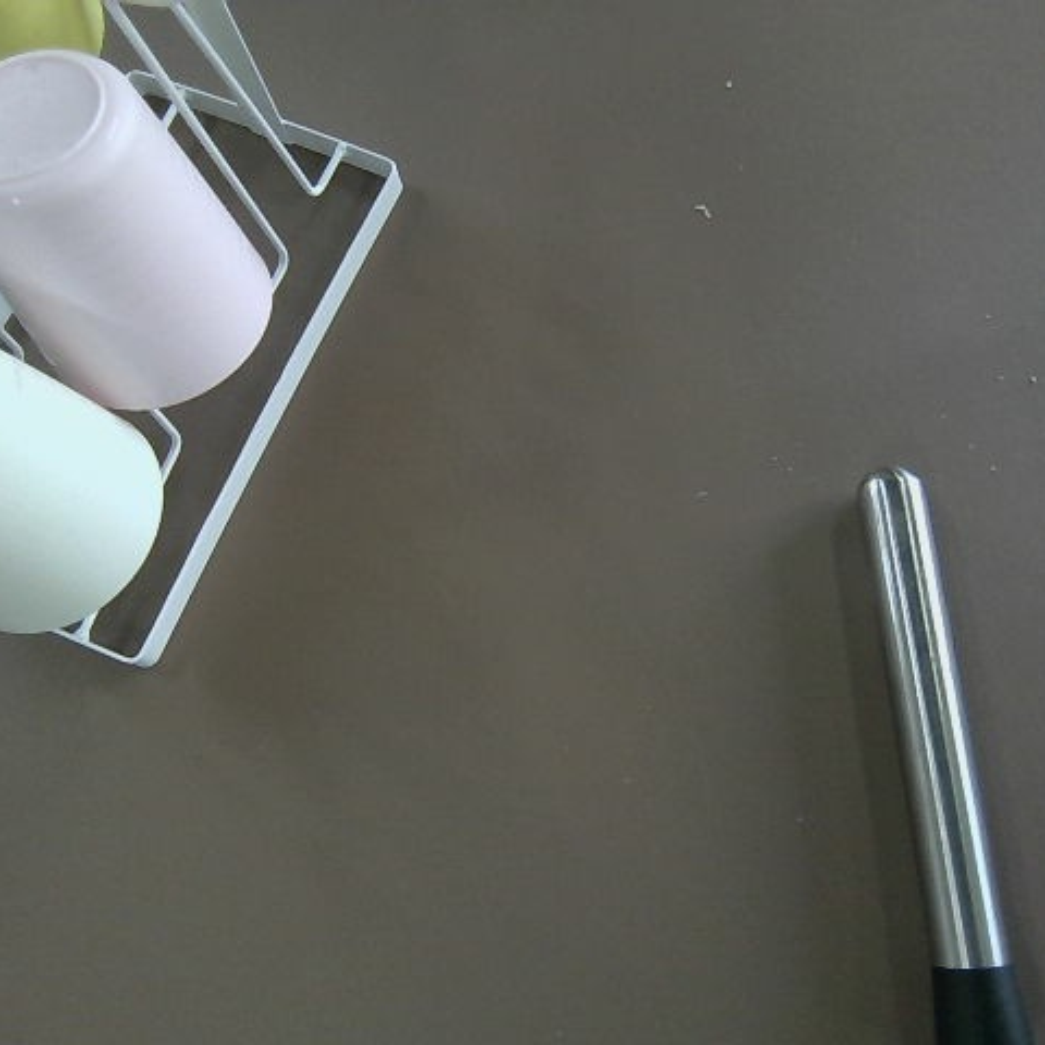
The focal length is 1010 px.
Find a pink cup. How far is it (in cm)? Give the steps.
Position in the image: (123, 262)
Edge pixels: (8, 293), (189, 162)
Apparent size = √((189 - 8)² + (293 - 162)²) = 223 px
Physical size ≈ 6.1 cm
Depth = focal length · physical size / apparent size = 1010 · 6.1 / 223 = 27.6 cm
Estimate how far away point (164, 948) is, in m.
0.357
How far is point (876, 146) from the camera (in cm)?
43.0
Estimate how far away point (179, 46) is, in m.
0.456
